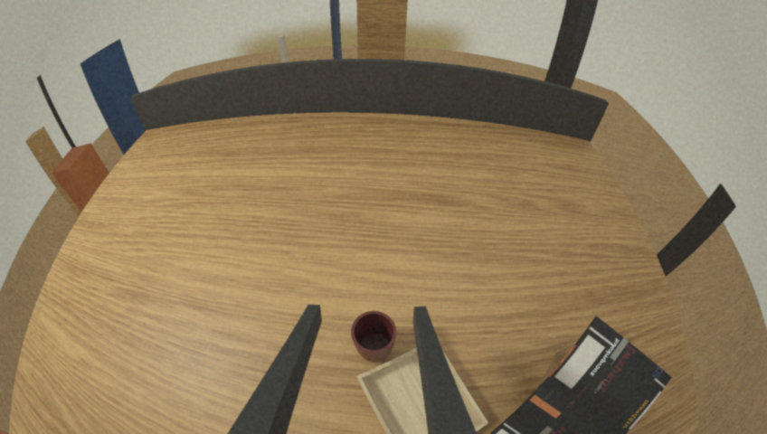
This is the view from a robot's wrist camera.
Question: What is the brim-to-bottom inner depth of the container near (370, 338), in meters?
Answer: 0.064

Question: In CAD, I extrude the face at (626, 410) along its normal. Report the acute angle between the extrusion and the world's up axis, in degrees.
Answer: 38

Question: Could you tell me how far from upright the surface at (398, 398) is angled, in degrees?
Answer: 90

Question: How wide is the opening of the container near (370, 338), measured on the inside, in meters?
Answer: 0.036

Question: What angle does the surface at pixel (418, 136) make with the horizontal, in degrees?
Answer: 0

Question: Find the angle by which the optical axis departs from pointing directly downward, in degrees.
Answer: 40

